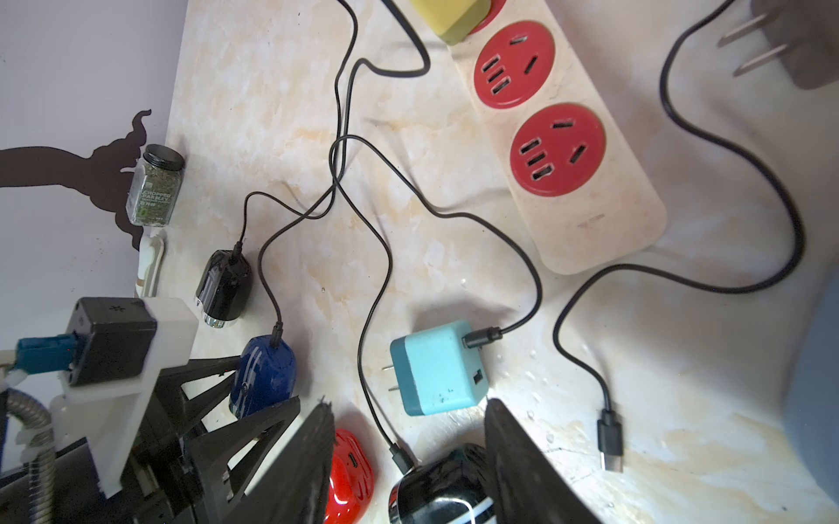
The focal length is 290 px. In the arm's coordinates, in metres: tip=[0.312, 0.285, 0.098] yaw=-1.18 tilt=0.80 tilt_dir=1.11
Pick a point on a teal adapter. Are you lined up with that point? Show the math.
Teal adapter: at (440, 367)
Spot straight below the gripper: (497, 363)
Gap right in the image: about -0.023 m
Gap up in the image: about 0.000 m
Image right, in the arm's axes = (cos(yaw), sin(yaw)) = (cos(-1.18), sin(-1.18)) = (0.381, -0.925)
Image up, in the arm's axes = (-sin(yaw), cos(yaw)) = (0.925, 0.381)
Move = gap right * image right + gap up * image up = -0.023 * (0.381, -0.925) + 0.000 * (0.925, 0.381) = (-0.009, 0.021) m
New position = tip + move = (0.312, 0.285) + (-0.009, 0.021) = (0.303, 0.306) m
Length of the move = sqrt((-0.009)^2 + 0.021^2) = 0.023 m
Lined up (within 0.02 m)? 0.023 >= 0.02, so no
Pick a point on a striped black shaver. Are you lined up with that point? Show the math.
Striped black shaver: at (436, 499)
Spot straight below the gripper: (497, 363)
Gap right in the image: about -0.025 m
Gap up in the image: about -0.062 m
Image right, in the arm's axes = (cos(yaw), sin(yaw)) = (cos(-1.18), sin(-1.18)) = (0.381, -0.925)
Image up, in the arm's axes = (-sin(yaw), cos(yaw)) = (0.925, 0.381)
Move = gap right * image right + gap up * image up = -0.025 * (0.381, -0.925) + (-0.062) * (0.925, 0.381) = (-0.067, 0.000) m
New position = tip + move = (0.312, 0.285) + (-0.067, 0.000) = (0.245, 0.285) m
Length of the move = sqrt((-0.067)^2 + 0.000^2) = 0.067 m
Lined up (within 0.02 m)? 0.067 >= 0.02, so no
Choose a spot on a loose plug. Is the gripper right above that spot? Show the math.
Loose plug: at (608, 436)
Spot straight below the gripper: (497, 363)
Gap right in the image: about 0.051 m
Gap up in the image: about -0.022 m
Image right, in the arm's axes = (cos(yaw), sin(yaw)) = (cos(-1.18), sin(-1.18)) = (0.381, -0.925)
Image up, in the arm's axes = (-sin(yaw), cos(yaw)) = (0.925, 0.381)
Move = gap right * image right + gap up * image up = 0.051 * (0.381, -0.925) + (-0.022) * (0.925, 0.381) = (-0.001, -0.056) m
New position = tip + move = (0.312, 0.285) + (-0.001, -0.056) = (0.311, 0.229) m
Length of the move = sqrt((-0.001)^2 + (-0.056)^2) = 0.056 m
Lined up (within 0.02 m)? 0.056 >= 0.02, so no
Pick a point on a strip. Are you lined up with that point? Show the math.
Strip: at (590, 217)
Spot straight below the gripper: (497, 363)
Gap right in the image: about 0.050 m
Gap up in the image: about 0.067 m
Image right, in the arm's axes = (cos(yaw), sin(yaw)) = (cos(-1.18), sin(-1.18)) = (0.381, -0.925)
Image up, in the arm's axes = (-sin(yaw), cos(yaw)) = (0.925, 0.381)
Move = gap right * image right + gap up * image up = 0.050 * (0.381, -0.925) + 0.067 * (0.925, 0.381) = (0.081, -0.021) m
New position = tip + move = (0.312, 0.285) + (0.081, -0.021) = (0.393, 0.264) m
Length of the move = sqrt(0.081^2 + (-0.021)^2) = 0.084 m
Lined up (within 0.02 m)? 0.084 >= 0.02, so no
